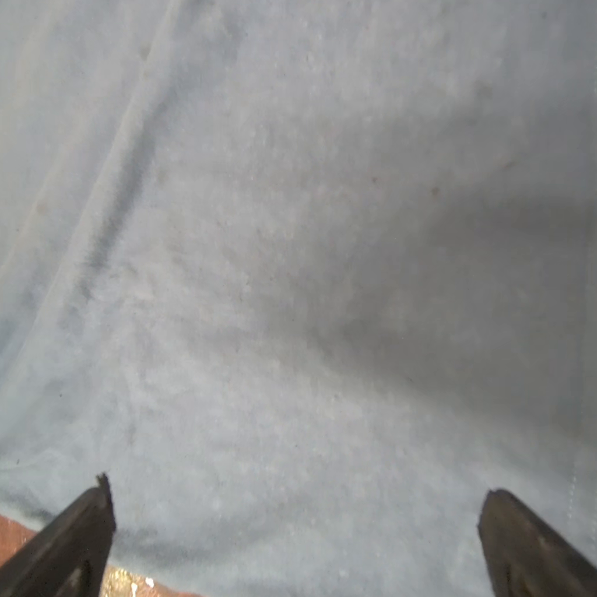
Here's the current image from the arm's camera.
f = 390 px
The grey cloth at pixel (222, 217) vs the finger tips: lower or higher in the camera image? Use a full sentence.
In the camera image, the grey cloth at pixel (222, 217) appears higher than the finger tips.

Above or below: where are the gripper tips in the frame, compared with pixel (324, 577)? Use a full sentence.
The gripper tips appear above pixel (324, 577) in the frame.

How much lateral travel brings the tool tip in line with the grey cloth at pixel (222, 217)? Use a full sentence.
Measured left/right from the fingertips, the grey cloth at pixel (222, 217) sits 1.0 in left.

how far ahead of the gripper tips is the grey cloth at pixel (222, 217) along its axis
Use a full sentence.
Depth-wise, along the approach, the grey cloth at pixel (222, 217) lies in front of the fingers by 3.6 in.

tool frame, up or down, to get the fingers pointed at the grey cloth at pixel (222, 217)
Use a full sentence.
In the gripper frame, pointing straight at the grey cloth at pixel (222, 217) requires the gripper to move up.

